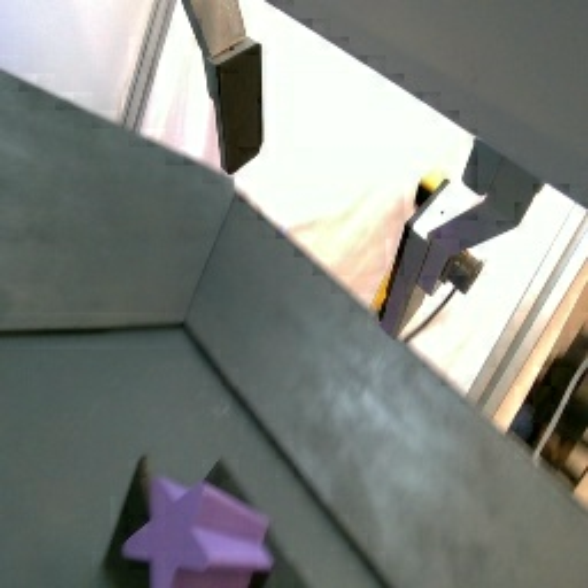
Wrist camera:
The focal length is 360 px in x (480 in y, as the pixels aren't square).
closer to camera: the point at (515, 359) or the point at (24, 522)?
the point at (24, 522)
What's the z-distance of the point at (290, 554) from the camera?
34.7 cm
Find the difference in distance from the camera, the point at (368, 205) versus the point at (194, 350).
9.8 cm
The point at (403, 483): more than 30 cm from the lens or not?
yes
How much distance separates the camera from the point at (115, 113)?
95.3 cm
